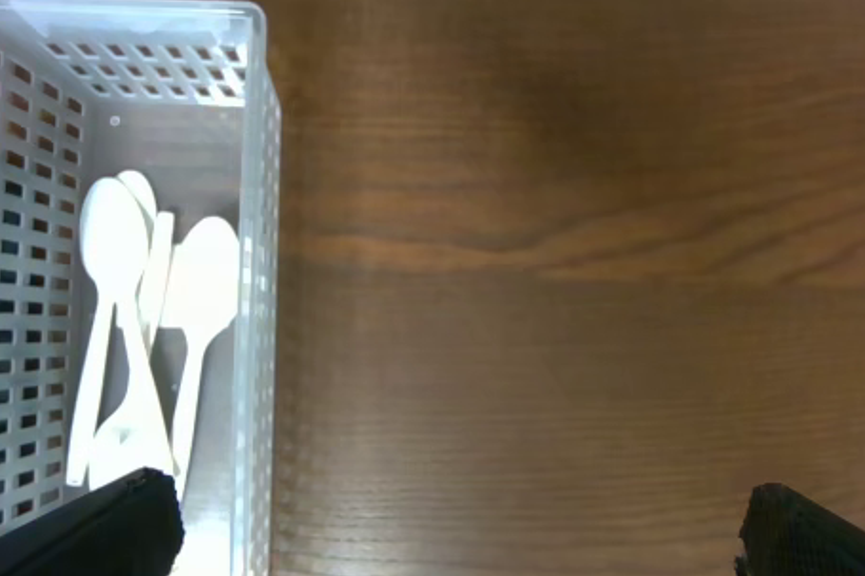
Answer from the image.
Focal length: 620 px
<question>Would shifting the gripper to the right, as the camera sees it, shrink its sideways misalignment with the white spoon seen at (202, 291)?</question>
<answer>No</answer>
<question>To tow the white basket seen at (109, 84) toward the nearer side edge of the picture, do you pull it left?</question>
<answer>Yes</answer>
